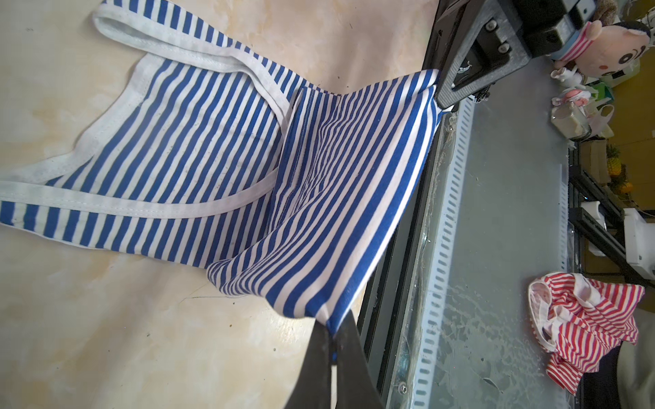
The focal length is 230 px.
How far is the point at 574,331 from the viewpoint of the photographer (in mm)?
411

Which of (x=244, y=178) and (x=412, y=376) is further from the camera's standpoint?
(x=412, y=376)

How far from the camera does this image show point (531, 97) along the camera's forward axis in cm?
54.2

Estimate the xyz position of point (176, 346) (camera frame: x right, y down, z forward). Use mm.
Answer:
(-126, 115, 187)

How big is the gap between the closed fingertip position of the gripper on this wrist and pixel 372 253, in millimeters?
34

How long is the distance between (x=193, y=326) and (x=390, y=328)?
8.50 inches

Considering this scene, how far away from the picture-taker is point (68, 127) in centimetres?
17.6

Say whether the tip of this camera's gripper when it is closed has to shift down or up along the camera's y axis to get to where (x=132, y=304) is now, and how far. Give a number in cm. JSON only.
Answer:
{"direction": "down", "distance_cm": 2.8}

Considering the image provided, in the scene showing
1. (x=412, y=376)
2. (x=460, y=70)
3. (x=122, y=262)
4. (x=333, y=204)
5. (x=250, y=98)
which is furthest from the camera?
(x=412, y=376)

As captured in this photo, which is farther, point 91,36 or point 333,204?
point 91,36

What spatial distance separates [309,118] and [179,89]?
0.415 feet

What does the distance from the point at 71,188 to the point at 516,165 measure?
64.7 centimetres

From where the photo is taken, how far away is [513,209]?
441 mm

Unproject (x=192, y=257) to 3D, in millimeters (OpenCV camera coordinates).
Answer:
(-120, 50, 199)

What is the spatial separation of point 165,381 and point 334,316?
7.47 inches

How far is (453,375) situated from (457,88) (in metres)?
0.340

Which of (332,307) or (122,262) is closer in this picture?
(332,307)

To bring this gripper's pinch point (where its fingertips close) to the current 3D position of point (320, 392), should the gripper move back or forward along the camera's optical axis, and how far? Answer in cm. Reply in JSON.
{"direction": "back", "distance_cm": 3.6}

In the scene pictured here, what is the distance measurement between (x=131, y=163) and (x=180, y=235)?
6.7 cm

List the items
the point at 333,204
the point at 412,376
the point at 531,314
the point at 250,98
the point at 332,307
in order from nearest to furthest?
1. the point at 332,307
2. the point at 333,204
3. the point at 250,98
4. the point at 412,376
5. the point at 531,314

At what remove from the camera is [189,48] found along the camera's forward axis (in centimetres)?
22.2

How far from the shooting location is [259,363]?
0.213 metres

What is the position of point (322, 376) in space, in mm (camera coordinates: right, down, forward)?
(-2, 46, 62)

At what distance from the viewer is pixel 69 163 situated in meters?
0.173

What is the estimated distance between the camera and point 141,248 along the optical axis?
0.605ft

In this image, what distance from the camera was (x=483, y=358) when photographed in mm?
344

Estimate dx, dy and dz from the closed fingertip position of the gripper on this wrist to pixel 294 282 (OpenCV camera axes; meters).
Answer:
(-0.015, -0.017, 0.003)
